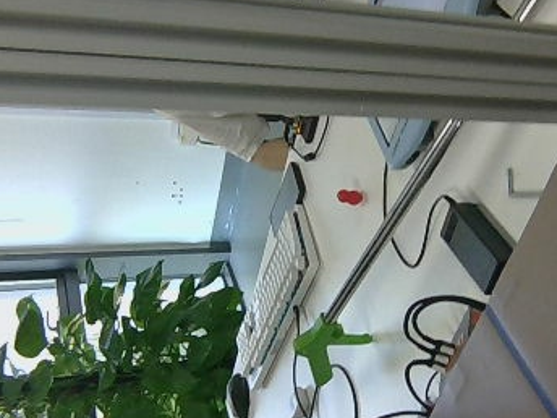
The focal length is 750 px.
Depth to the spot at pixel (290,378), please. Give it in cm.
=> approximately 134.8 cm
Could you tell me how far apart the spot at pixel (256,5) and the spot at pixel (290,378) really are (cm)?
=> approximately 102.8 cm
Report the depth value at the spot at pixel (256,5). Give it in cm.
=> approximately 40.7 cm
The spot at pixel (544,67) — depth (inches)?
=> approximately 18.9 in
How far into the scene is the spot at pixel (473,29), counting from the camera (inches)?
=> approximately 17.7 in
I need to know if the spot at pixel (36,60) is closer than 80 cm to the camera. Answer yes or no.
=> yes
